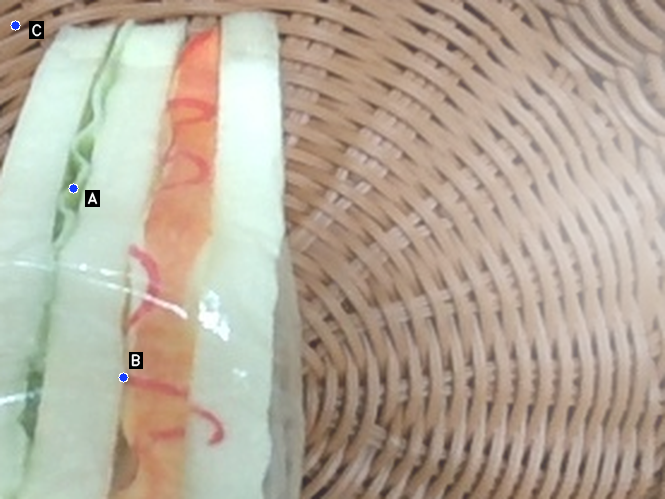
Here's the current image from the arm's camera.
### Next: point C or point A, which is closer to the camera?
point A

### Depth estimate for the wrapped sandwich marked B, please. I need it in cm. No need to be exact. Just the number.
14

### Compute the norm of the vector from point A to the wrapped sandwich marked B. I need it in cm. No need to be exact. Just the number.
4

